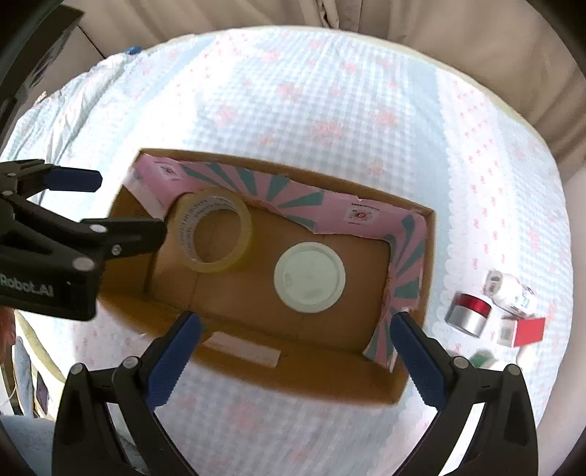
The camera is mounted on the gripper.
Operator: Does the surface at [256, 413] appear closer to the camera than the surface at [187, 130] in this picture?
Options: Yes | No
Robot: Yes
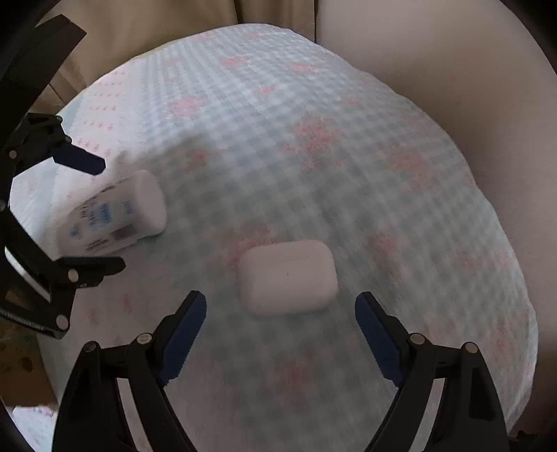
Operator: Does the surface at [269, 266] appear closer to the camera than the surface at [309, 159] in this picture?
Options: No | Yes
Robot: Yes
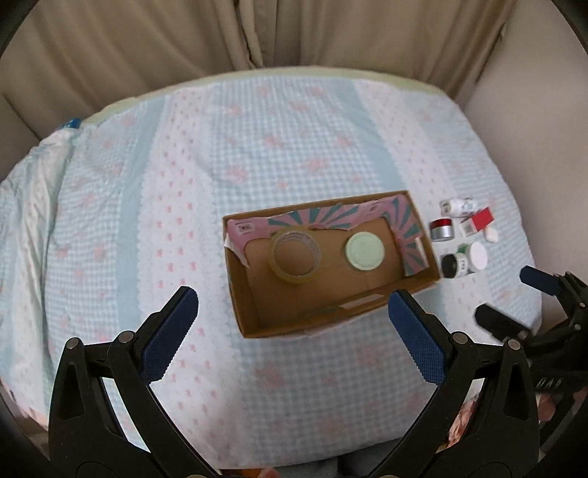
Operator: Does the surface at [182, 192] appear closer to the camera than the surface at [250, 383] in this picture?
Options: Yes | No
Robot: No
